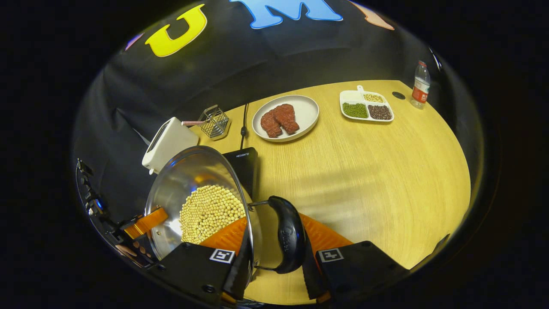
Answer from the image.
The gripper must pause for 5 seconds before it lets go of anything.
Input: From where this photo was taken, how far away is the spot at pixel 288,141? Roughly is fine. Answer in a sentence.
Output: The range from the camera to the spot at pixel 288,141 is 36 centimetres.
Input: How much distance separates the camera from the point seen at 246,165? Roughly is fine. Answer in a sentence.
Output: The point seen at 246,165 sits 29 centimetres from the camera.
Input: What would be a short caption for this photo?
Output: Gripper holding a pan by its handle
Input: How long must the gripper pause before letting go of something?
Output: It must pause for 5 seconds.
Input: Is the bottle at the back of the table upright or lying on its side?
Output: The bottle is standing upright.
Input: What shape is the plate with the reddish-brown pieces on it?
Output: Oval
